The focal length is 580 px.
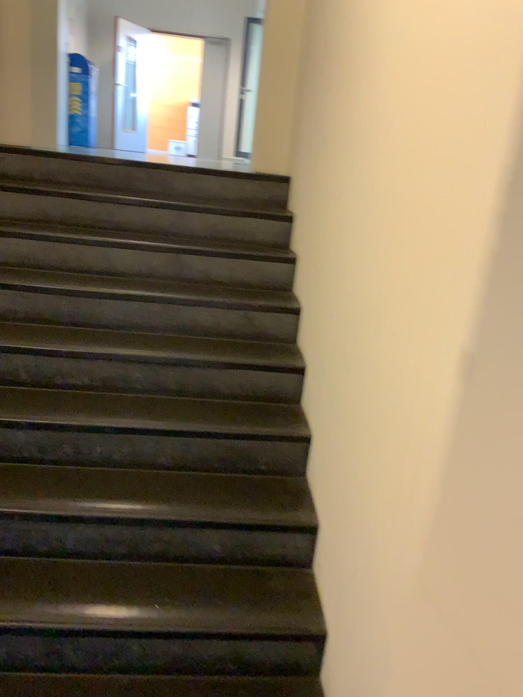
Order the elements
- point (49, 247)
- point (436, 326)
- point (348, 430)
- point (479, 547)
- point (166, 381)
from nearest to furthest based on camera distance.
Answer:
point (479, 547) → point (436, 326) → point (348, 430) → point (166, 381) → point (49, 247)

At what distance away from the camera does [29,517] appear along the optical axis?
5.80ft

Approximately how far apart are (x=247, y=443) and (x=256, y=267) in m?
1.02

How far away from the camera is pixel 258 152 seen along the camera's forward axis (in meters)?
3.32

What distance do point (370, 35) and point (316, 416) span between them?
115 cm

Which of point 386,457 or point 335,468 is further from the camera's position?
point 335,468

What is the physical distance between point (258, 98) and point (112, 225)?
1184 mm

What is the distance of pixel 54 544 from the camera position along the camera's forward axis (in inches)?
69.7

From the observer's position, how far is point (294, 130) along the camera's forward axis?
303cm

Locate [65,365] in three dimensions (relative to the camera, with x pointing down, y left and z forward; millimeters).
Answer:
(91, 740, 2188)

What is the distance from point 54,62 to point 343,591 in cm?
336

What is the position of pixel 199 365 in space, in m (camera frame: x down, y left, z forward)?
(0.09, 0.24, 2.24)

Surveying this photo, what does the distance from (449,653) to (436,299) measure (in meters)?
0.87

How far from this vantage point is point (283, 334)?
8.07 ft

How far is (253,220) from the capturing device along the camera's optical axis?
9.61 feet

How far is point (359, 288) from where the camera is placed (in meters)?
1.52

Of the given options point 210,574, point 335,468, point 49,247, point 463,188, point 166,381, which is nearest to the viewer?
point 463,188

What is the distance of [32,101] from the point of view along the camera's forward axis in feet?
10.4

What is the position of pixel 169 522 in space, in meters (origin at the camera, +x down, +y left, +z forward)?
(0.57, 0.29, 1.80)

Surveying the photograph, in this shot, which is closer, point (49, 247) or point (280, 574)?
point (280, 574)

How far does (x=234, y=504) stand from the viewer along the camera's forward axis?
6.17 ft

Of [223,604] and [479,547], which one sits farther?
[223,604]

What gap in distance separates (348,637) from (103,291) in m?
1.66
